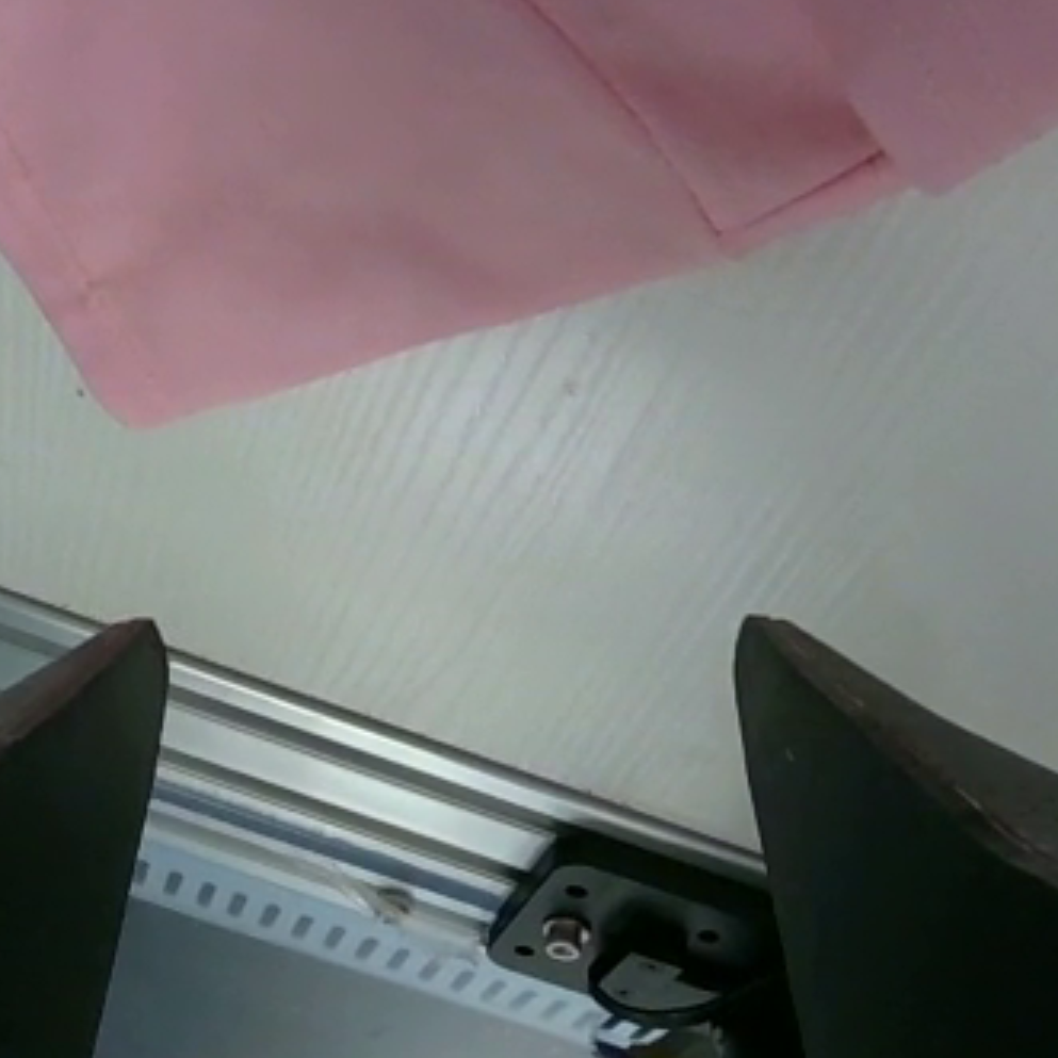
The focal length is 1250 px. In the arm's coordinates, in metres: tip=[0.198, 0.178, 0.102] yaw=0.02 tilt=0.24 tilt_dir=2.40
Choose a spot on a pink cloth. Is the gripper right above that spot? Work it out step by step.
Pink cloth: at (330, 39)
Spot straight below the gripper: (541, 252)
Offset right in the image ≈ -0.035 m
Offset up in the image ≈ 0.036 m
Image right, in the arm's axes = (cos(yaw), sin(yaw)) = (cos(0.02), sin(0.02)) = (1.000, 0.020)
Image up, in the arm's axes = (-sin(yaw), cos(yaw)) = (-0.020, 1.000)
Move = offset right · image right + offset up · image up = -0.035 · (1.000, 0.020) + 0.036 · (-0.020, 1.000) = (-0.036, 0.035) m
New position = tip + move = (0.198, 0.178) + (-0.036, 0.035) = (0.162, 0.213) m
Length of the move = √((-0.036)² + 0.035²) = 0.050 m
Lined up (within 0.02 m)? 0.050 ≥ 0.02, so no
